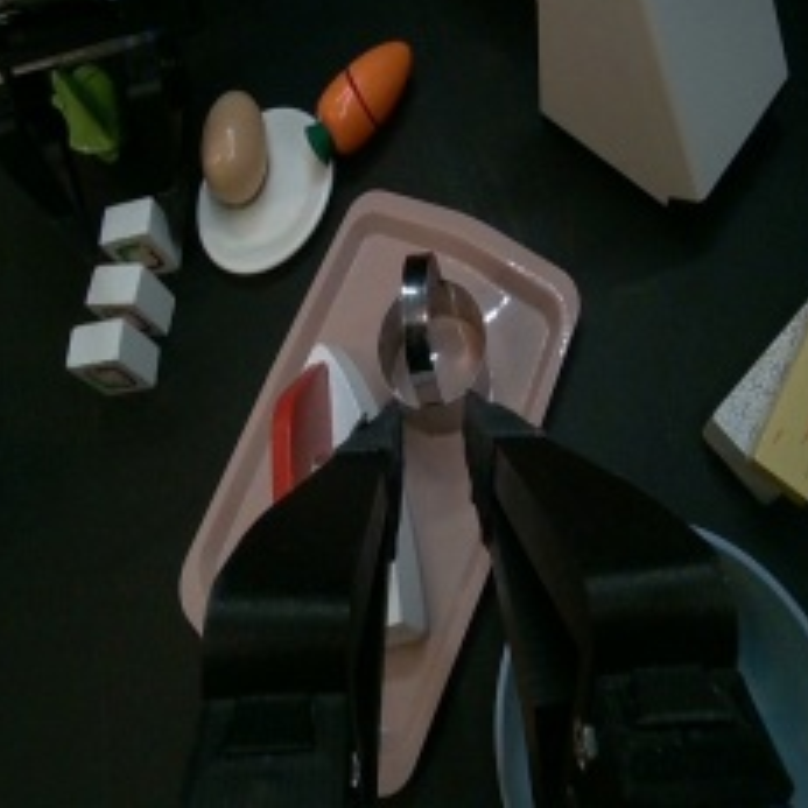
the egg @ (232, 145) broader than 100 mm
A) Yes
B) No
B
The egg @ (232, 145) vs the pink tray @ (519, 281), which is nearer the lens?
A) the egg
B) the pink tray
B
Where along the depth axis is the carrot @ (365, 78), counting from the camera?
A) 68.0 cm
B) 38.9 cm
B
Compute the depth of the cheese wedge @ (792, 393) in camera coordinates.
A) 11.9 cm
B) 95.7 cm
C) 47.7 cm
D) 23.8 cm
D
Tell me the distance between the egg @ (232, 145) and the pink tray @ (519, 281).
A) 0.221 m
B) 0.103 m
A
